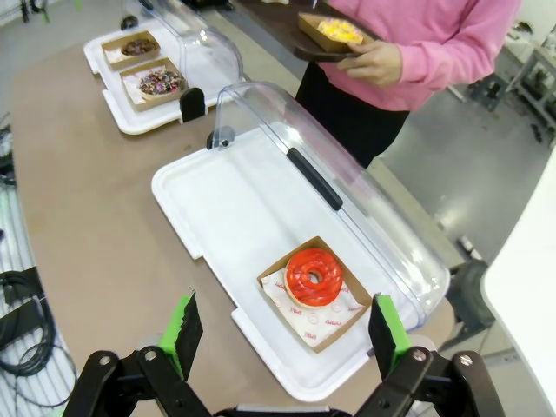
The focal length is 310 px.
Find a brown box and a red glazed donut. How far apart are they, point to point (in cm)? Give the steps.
Brown box: at (360, 293), depth ≈ 48.5 cm
Red glazed donut: at (317, 262), depth ≈ 47.9 cm
Offset in the image plane ≈ 8.8 cm
Depth offset = 48.5 - 47.9 = 0.6 cm
Straight-line distance = sqrt(offset in the image plane^2 + depth offset^2) = sqrt(8.8^2 + 0.6^2) = 8.8 cm
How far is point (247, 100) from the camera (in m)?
0.421
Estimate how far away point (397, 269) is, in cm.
33.6
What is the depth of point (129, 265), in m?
0.460
